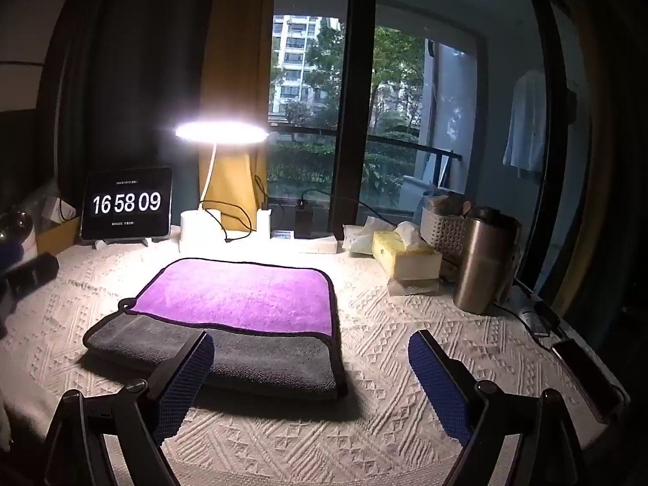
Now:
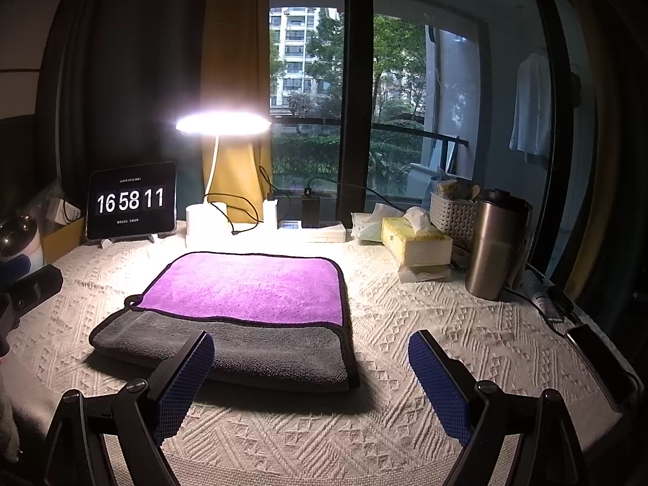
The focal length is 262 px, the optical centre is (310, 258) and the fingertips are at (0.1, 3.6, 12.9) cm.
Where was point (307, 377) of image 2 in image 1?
[297, 384]
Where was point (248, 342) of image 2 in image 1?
[240, 349]
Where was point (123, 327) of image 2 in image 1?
[117, 329]
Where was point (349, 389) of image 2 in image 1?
[337, 398]
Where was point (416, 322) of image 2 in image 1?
[403, 334]
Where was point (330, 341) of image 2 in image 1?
[319, 351]
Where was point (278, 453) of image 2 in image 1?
[268, 456]
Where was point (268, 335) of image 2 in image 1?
[259, 343]
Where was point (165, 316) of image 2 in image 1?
[158, 321]
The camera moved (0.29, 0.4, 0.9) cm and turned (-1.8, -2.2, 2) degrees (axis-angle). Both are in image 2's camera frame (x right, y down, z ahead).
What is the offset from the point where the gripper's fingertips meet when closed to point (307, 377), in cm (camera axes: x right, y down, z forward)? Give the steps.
Match in image 1: (297, 384)
Lens distortion: small
Without the rotation = (297, 384) rotated by (1.8, 2.2, -2) degrees = (311, 374)
Shift in x = 311 - 307 = 4 px, too small to triangulate
Depth ~ 20.8 cm
Right of the camera ~ -0.3 cm
Down from the camera ~ 10.2 cm
From the fingertips = (right, down, depth) - fingertips = (-0.3, 10.2, 20.8) - (0.1, 3.6, 12.9) = (-0.4, 6.6, 7.9) cm
Would the fingertips close on that exact spot? no
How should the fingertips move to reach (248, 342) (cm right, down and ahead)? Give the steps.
Match in image 1: (240, 349)
Lens distortion: small
Without the rotation = (240, 349) rotated by (1.8, 2.2, -2) degrees = (254, 341)
Shift in x = 254 - 248 = 6 px, too small to triangulate
Depth ~ 26.1 cm
Right of the camera ~ -6.5 cm
Down from the camera ~ 8.9 cm
From the fingertips = (right, down, depth) - fingertips = (-6.5, 8.9, 26.1) - (0.1, 3.6, 12.9) = (-6.6, 5.3, 13.2) cm
Would the fingertips close on that exact spot? no
